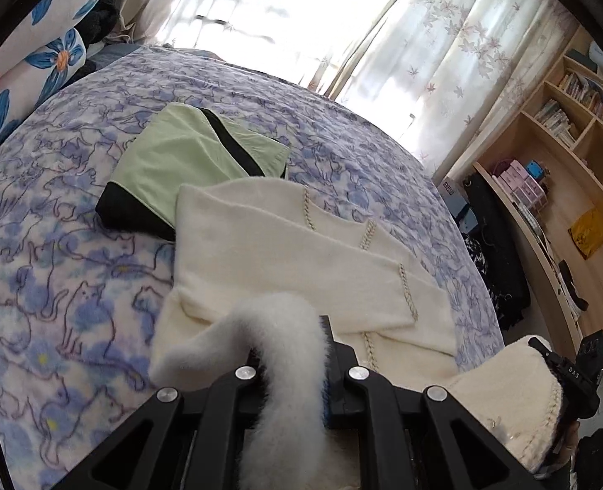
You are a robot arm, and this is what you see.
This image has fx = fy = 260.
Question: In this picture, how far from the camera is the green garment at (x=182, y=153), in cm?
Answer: It's 36.3 centimetres away.

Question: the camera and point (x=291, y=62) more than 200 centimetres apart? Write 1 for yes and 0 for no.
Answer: 0

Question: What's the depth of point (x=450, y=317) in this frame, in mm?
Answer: Point (x=450, y=317) sits about 503 millimetres away.

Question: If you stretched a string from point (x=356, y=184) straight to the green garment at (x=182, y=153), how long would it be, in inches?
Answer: About 17.8 inches, straight-line.

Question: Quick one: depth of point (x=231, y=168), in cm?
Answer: It's about 43.1 centimetres away.

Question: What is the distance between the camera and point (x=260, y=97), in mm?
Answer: Roughly 735 millimetres.

